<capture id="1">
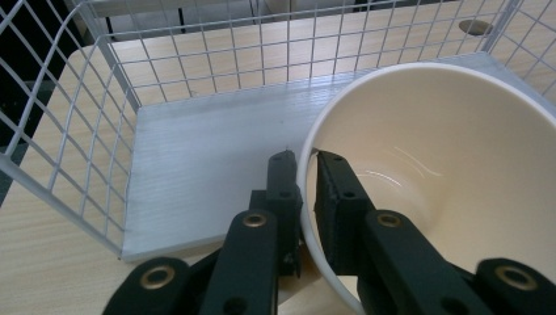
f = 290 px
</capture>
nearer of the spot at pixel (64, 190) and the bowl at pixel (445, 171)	bowl at pixel (445, 171)
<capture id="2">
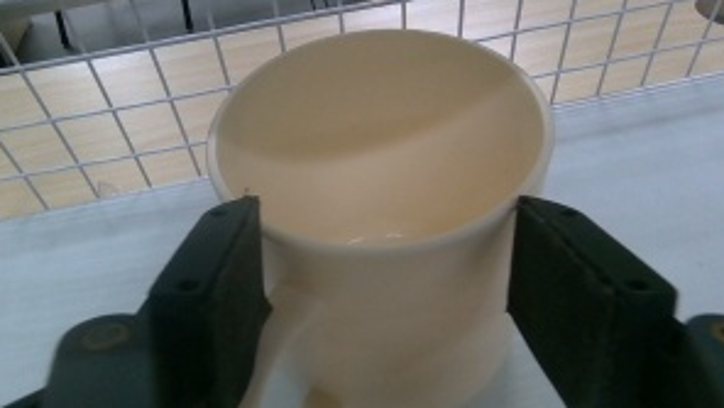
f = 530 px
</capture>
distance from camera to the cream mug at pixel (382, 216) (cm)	19.6
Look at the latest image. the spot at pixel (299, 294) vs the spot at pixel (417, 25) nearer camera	spot at pixel (299, 294)
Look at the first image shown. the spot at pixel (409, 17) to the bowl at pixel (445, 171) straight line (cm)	33.4
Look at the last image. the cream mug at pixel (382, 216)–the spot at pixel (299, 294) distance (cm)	9.4
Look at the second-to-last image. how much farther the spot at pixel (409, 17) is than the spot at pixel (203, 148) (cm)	16.7
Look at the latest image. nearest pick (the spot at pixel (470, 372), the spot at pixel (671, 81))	spot at pixel (470, 372)
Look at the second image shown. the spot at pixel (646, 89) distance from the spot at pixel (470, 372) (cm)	19.6
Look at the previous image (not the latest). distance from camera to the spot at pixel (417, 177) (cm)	18.3
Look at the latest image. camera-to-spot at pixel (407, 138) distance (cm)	18.1
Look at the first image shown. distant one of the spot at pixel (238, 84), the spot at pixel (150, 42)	spot at pixel (150, 42)
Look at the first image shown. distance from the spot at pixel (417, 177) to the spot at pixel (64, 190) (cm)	27.1
